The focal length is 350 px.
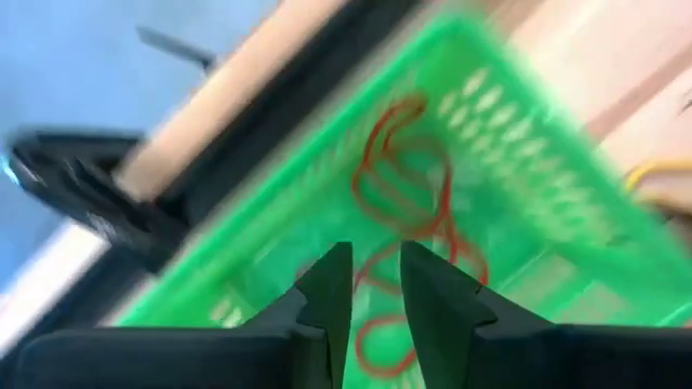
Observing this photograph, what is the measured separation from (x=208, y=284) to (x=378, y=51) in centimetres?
12.3

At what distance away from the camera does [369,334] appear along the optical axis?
0.17m

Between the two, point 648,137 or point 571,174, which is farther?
point 648,137

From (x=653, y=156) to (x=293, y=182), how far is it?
0.15m

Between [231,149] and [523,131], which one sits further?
[231,149]

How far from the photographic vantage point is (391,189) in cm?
15.5

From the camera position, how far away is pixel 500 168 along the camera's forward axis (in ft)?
0.45

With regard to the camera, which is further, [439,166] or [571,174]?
[439,166]

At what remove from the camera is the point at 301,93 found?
0.464 ft

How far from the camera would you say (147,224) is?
14.1 centimetres

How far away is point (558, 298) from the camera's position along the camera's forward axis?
0.16m

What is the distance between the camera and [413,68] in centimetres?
10.1

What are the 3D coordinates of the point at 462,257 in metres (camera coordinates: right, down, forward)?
(0.051, 0.027, 0.157)

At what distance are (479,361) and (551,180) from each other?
81mm

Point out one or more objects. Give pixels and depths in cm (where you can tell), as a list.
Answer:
- green basket [508, 162]: 12.9 cm
- red bands [406, 177]

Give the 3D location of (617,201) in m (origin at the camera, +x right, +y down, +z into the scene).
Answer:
(0.076, 0.001, 0.098)

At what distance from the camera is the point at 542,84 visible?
149 millimetres

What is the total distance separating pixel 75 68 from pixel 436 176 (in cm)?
72.4
